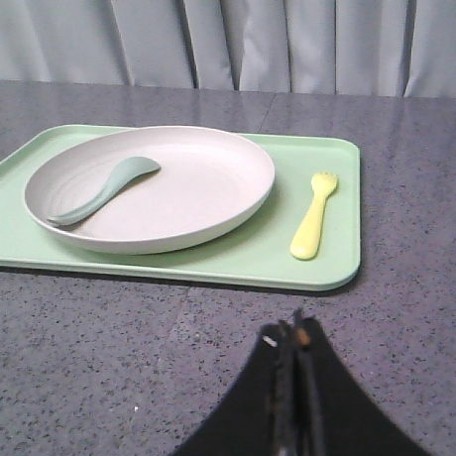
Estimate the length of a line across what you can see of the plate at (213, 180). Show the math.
Physical size ≈ 21.5 cm
Edge pixels: (27, 209), (274, 171)
Size in pixels = √((274 − 27)² + (209 − 171)²) = 250 px
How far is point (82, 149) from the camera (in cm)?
50.9
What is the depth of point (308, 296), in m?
0.365
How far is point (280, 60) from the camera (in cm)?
74.5
